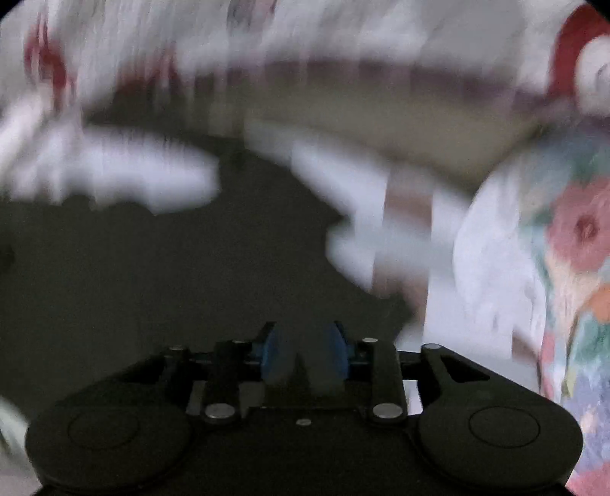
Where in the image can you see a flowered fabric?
(564, 267)

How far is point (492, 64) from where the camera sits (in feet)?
0.562

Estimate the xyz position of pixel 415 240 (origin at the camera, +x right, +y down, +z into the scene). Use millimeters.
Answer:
(145, -35, 350)

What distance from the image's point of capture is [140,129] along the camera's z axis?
1.371ft

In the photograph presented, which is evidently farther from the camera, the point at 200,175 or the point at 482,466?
the point at 200,175

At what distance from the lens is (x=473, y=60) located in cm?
18.0

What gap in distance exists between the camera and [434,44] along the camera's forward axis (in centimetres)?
18.9

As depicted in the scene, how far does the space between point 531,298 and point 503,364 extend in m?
0.102

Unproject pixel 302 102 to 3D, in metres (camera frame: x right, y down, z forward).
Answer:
(-0.001, -0.206, 0.317)

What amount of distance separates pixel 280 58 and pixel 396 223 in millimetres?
255

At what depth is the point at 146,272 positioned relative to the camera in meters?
0.302

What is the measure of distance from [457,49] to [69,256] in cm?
52.5

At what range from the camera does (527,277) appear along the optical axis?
1.012 feet

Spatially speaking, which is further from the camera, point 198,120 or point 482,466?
point 198,120

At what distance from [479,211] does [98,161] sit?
0.618m

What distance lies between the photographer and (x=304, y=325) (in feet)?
0.928

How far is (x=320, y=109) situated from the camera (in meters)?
0.318

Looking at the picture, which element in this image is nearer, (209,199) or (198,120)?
(209,199)
